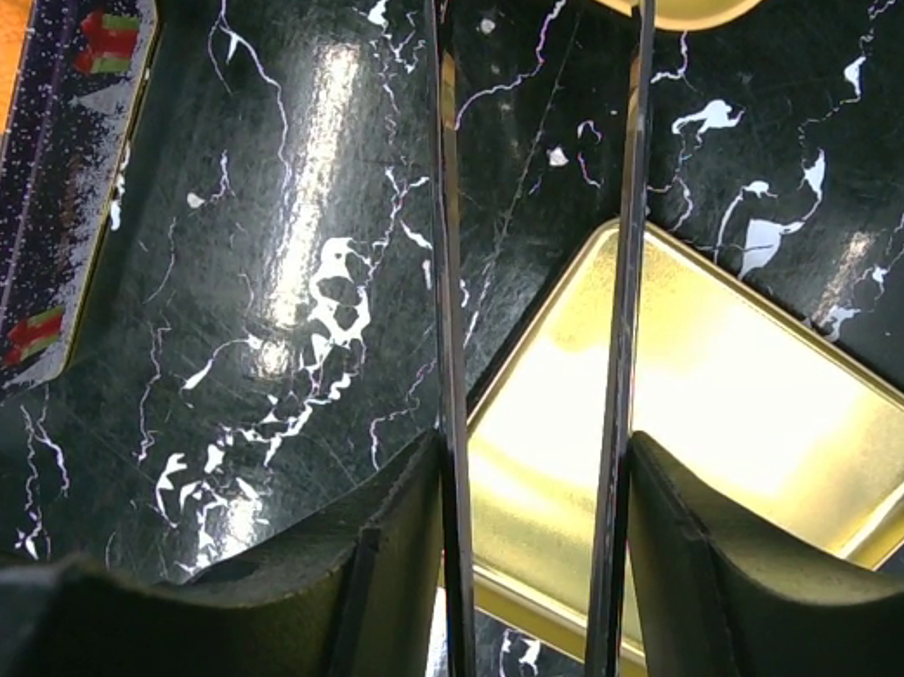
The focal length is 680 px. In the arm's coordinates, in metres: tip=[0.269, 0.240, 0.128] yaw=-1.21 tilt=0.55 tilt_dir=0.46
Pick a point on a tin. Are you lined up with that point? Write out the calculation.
Tin: at (58, 193)
Spot straight below the gripper: (556, 311)
Offset right in the picture: about -0.164 m
Offset up in the picture: about 0.048 m
Picture right, in the arm's axes = (cos(yaw), sin(yaw)) = (cos(-1.21), sin(-1.21)) = (0.353, -0.936)
Picture up, in the arm's axes = (-sin(yaw), cos(yaw)) = (0.936, 0.353)
Move = offset right * picture right + offset up * picture up = -0.164 * (0.353, -0.936) + 0.048 * (0.936, 0.353) = (-0.013, 0.170) m
New position = tip + move = (0.269, 0.240) + (-0.013, 0.170) = (0.256, 0.410) m
Length of the move = sqrt((-0.013)^2 + 0.170^2) = 0.170 m
Lined up (within 0.02 m)? 0.170 >= 0.02, so no
